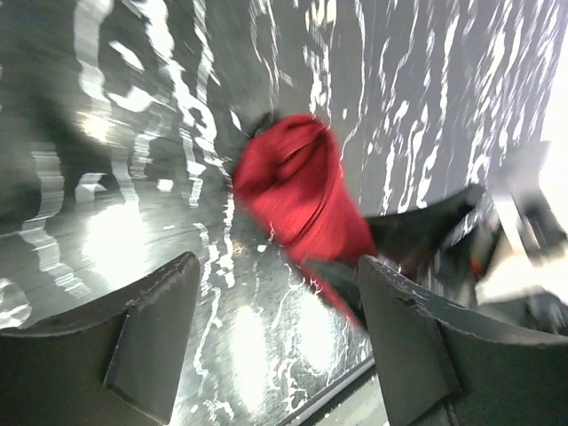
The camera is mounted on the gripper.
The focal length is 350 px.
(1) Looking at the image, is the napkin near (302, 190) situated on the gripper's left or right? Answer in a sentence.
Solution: Relative to the gripper, the napkin near (302, 190) is on the right.
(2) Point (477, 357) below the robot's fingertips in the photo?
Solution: Yes.
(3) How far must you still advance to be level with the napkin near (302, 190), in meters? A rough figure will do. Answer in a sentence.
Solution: Along the tool axis, the napkin near (302, 190) sits beyond the tool tip by 0.08 meters.
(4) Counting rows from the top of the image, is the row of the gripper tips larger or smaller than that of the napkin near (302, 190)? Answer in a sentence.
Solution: The row number is larger for the gripper tips.
